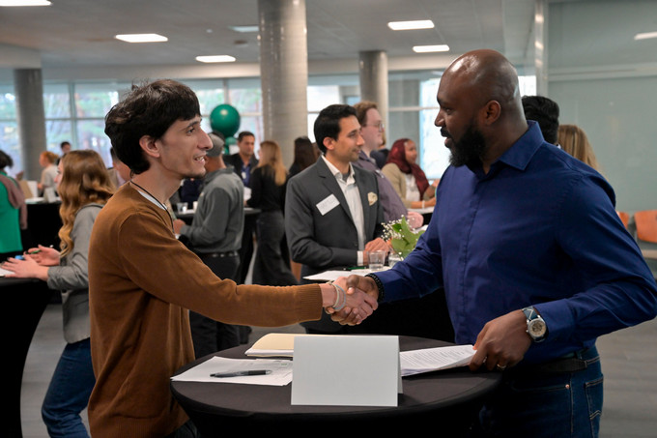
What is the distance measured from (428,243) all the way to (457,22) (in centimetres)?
1218

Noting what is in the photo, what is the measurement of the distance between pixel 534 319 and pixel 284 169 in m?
5.95

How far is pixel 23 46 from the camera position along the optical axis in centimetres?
1518

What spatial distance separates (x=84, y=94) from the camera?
811 inches

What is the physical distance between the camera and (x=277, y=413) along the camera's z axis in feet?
4.71

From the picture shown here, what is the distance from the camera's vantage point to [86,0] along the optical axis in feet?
33.9

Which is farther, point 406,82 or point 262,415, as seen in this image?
point 406,82

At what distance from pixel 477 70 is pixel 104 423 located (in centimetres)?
128

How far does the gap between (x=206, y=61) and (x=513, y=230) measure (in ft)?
57.1

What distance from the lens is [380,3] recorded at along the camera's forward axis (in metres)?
11.4

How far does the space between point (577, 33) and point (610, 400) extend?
5.19 meters

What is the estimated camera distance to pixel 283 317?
6.04 feet

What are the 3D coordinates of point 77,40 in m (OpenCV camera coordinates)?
(-5.10, -3.64, 14.23)

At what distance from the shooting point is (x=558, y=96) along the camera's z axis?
27.7 feet

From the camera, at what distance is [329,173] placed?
3.82 meters

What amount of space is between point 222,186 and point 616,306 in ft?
11.9

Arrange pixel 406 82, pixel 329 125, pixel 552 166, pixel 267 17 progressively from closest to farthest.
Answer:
1. pixel 552 166
2. pixel 329 125
3. pixel 267 17
4. pixel 406 82

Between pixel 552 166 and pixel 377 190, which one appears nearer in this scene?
pixel 552 166

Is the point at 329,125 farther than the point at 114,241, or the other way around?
the point at 329,125

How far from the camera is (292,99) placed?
920cm

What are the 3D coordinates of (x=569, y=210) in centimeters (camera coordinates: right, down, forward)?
(56, -2, 164)

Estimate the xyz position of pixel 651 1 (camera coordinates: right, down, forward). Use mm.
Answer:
(3667, -2466, 7934)

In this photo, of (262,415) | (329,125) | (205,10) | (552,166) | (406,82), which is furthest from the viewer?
(406,82)
